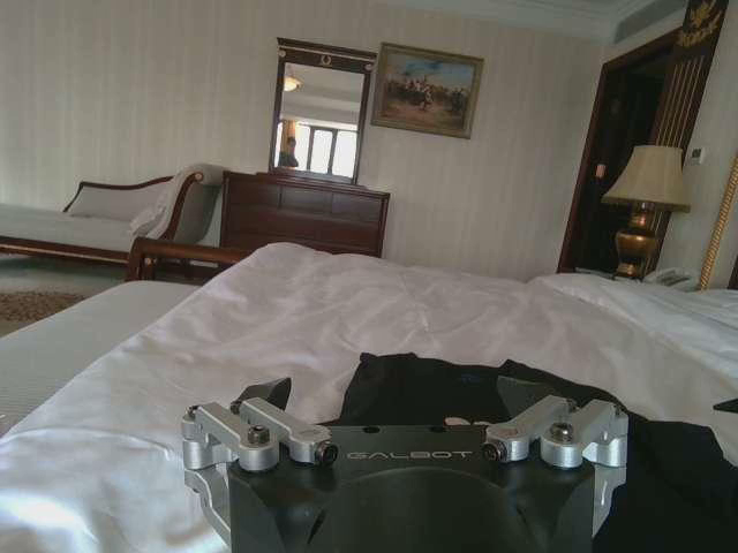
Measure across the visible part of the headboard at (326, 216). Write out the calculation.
True span ≈ 112.6 cm
Edge pixels: (223, 210), (385, 220)
Apparent span = √((385 − 223)² + (220 − 210)²) = 162 px
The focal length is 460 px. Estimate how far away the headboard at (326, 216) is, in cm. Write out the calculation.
Distance from the camera = focal length × true span ÷ apparent span = 460 × 112.6 ÷ 162 = 319.7 cm
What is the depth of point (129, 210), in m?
3.390
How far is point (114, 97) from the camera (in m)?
3.360
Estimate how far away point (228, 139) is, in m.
3.472
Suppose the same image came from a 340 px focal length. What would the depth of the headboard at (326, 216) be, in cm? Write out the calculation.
Distance from the camera = focal length × true span ÷ apparent span = 340 × 112.6 ÷ 162 = 236.3 cm
